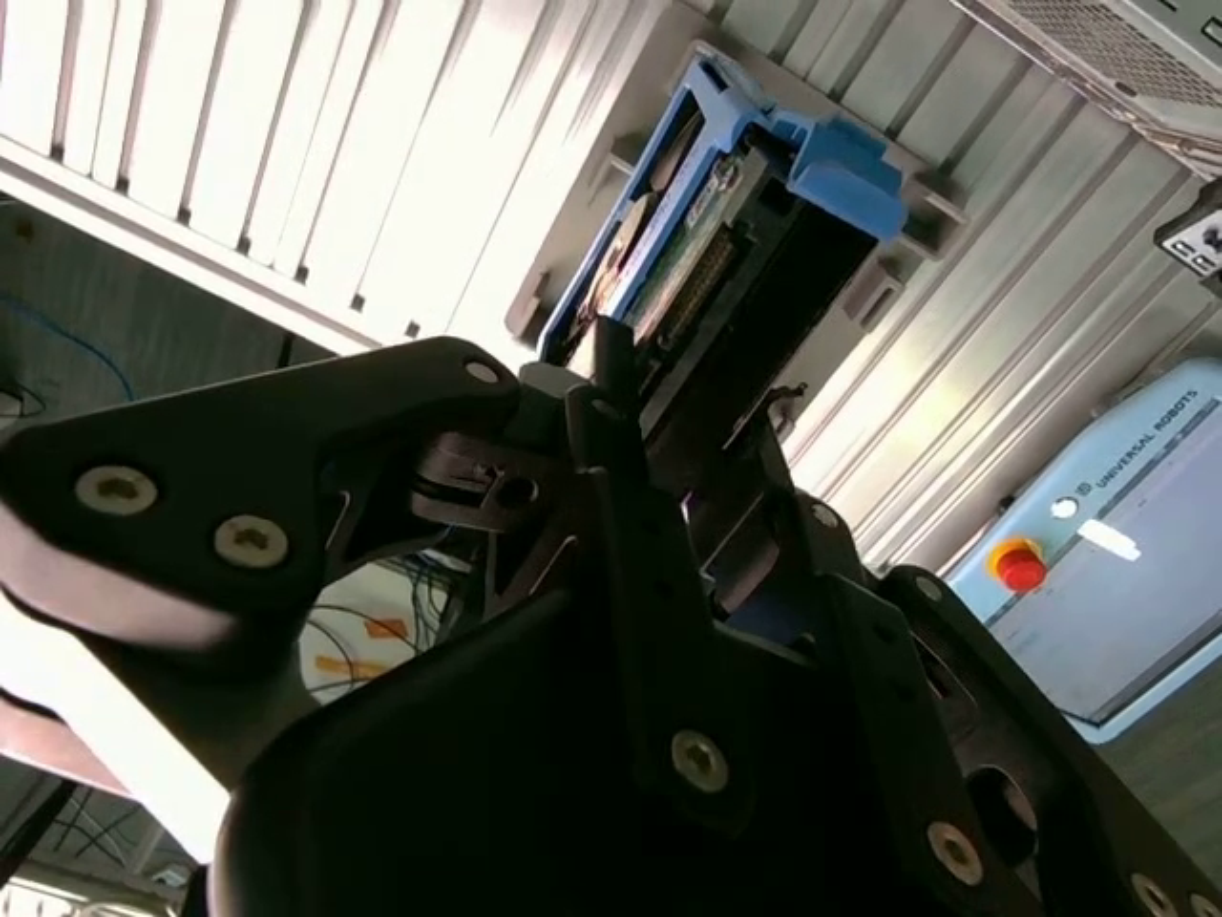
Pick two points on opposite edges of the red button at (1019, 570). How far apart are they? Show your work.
Real size ≈ 3.1 cm
Endpoints: (997, 570), (1045, 570)
Size in the image = 1045 - 997 = 48 px
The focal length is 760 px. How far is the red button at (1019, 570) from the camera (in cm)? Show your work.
Depth = focal length · real size / size in the image = 760 · 3.1 / 48 = 49.1 cm
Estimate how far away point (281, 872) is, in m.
0.051
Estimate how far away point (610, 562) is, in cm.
8.6
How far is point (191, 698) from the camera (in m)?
0.067
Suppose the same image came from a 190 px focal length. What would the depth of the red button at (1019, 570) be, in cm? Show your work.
Depth = focal length · real size / size in the image = 190 · 3.1 / 48 = 12.3 cm
